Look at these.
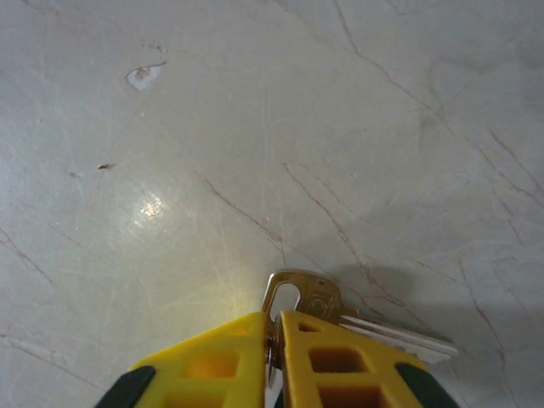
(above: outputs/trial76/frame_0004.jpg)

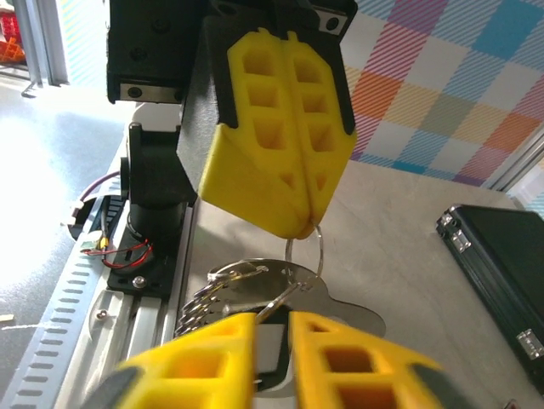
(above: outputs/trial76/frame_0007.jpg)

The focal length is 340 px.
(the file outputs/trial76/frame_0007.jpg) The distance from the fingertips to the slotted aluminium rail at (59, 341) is 0.318 metres.
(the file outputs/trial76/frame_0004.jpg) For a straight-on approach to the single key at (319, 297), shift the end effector 0.012 metres right and 0.009 metres up.
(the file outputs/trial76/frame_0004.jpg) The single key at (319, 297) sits 0.091 metres from the camera.
